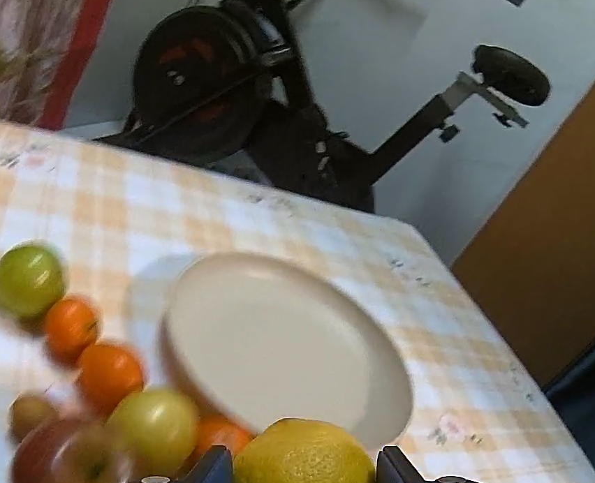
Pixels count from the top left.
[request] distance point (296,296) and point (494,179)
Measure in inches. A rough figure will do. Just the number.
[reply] 46
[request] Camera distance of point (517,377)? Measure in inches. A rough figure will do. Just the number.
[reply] 21
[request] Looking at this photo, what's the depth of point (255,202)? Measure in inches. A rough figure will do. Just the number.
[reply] 23
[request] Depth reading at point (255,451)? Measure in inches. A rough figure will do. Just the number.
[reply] 6
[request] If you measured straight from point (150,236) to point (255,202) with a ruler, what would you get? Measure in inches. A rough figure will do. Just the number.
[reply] 7
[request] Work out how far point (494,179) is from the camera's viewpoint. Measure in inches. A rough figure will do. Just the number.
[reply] 57
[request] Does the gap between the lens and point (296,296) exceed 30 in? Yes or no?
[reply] no
